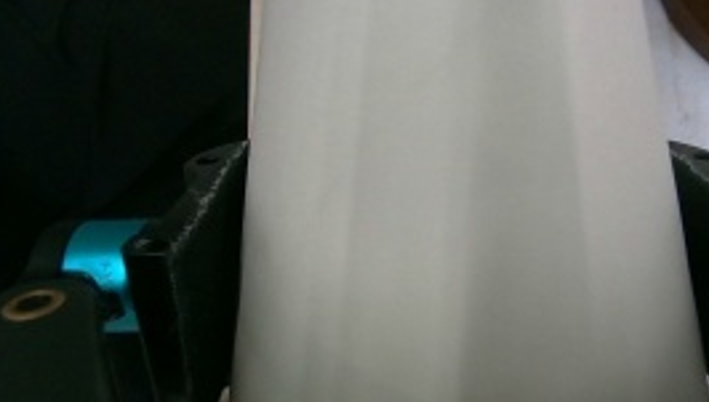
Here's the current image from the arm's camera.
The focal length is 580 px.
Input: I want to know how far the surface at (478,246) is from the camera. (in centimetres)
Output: 6.9 cm
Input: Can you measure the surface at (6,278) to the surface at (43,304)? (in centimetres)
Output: 32.7 cm
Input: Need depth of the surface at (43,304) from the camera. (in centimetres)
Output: 7.3 cm
